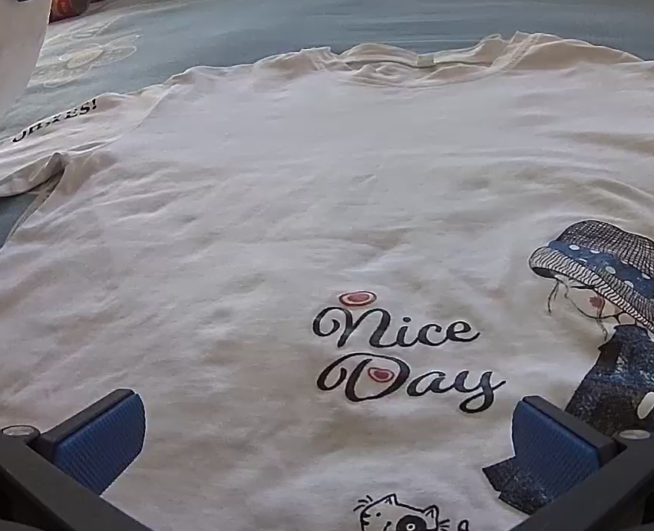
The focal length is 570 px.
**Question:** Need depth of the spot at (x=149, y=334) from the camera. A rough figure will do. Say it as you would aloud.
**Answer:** Twenty-four centimetres

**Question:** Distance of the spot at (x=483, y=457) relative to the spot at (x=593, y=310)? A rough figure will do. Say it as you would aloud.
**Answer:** Eight centimetres

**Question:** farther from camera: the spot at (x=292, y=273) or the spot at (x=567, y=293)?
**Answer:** The spot at (x=292, y=273)

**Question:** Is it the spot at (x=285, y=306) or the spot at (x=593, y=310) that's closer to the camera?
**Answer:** The spot at (x=593, y=310)

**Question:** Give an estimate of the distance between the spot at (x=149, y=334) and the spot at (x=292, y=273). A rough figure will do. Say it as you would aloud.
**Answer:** Seven centimetres

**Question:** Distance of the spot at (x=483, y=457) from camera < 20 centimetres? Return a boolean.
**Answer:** True

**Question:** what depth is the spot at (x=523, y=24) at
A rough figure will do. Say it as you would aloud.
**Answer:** Fifty centimetres

